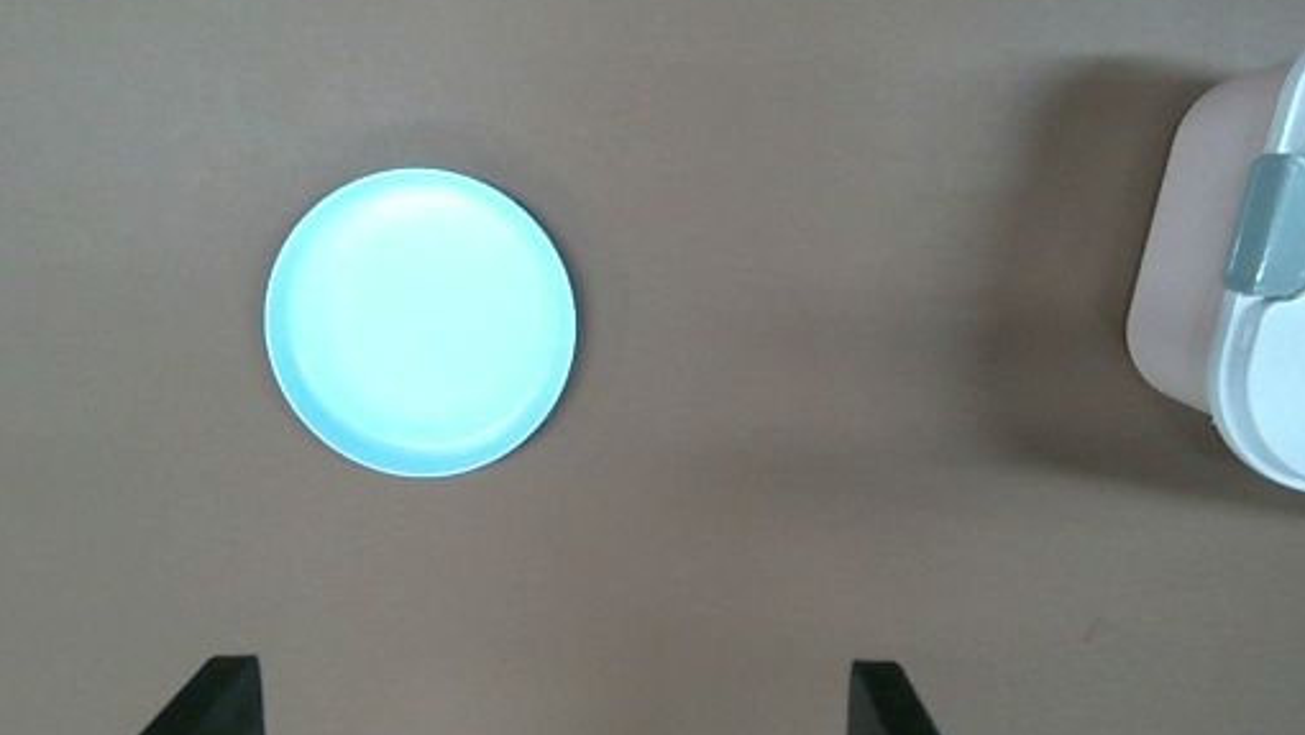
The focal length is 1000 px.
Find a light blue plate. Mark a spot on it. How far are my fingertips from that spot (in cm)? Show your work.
Where the fingertips would meet: at (555, 716), depth ≈ 16.4 cm
Light blue plate: at (418, 290), depth ≈ 60.2 cm
Ahead = object depth − fingertip depth = 60.2 − 16.4 = 43.8 cm
Right of the fingertips ≈ -11.0 cm
Down from the fingertips ≈ -9.3 cm
Distance = √(ahead² + right² + down²) = √(43.8² + (-11.0)² + (-9.3)²) = 46.1 cm
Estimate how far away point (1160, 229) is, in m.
0.58
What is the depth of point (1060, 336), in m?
0.61
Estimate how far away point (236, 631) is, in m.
0.64
